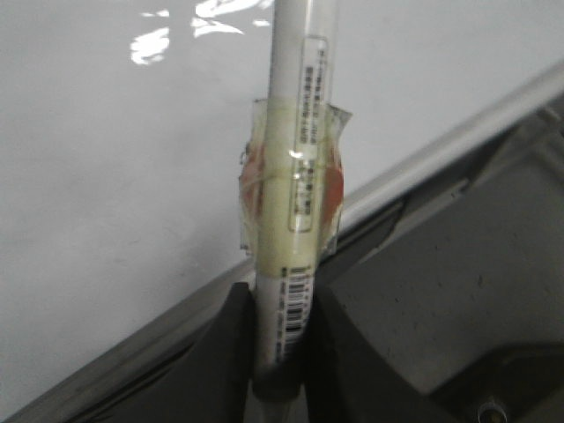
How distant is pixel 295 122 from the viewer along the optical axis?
0.098 meters

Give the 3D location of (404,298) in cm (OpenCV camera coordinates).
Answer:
(28.7, 24.5, 102.4)

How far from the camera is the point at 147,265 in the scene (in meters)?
0.218

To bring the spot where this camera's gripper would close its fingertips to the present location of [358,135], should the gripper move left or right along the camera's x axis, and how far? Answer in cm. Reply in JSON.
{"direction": "right", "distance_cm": 4.1}

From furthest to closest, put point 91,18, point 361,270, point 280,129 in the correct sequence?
point 361,270
point 91,18
point 280,129

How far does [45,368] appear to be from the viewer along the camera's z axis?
0.717 feet

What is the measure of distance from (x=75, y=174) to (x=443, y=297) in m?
0.979

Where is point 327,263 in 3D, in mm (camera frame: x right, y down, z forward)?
(49, 75, 472)

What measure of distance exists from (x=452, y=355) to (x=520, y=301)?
201 millimetres

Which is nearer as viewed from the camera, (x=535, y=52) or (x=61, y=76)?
(x=61, y=76)

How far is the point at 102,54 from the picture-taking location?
0.576 feet

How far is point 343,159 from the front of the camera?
0.237 m

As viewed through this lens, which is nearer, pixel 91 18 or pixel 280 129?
pixel 280 129

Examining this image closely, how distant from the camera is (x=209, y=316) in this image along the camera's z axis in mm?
240

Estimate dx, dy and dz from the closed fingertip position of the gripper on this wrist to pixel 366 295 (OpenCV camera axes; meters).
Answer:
(0.199, 0.209, 0.920)

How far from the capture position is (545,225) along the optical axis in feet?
3.463

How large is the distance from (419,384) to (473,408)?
17.3 centimetres

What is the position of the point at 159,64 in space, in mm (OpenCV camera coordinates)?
(-52, -54, 184)

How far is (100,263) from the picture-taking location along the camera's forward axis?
8.23 inches

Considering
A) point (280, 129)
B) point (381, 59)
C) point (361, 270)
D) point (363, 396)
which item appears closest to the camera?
point (363, 396)

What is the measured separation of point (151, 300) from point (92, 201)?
0.205 ft

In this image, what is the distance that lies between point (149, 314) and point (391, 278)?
35.06 inches

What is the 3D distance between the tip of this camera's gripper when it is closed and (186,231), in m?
0.114

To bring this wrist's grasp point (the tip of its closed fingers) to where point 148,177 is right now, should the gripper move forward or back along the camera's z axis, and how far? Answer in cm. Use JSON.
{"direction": "forward", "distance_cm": 8.5}

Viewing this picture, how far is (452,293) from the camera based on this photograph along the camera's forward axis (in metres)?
1.018

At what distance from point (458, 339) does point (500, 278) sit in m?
0.177

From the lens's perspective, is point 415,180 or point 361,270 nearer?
point 415,180
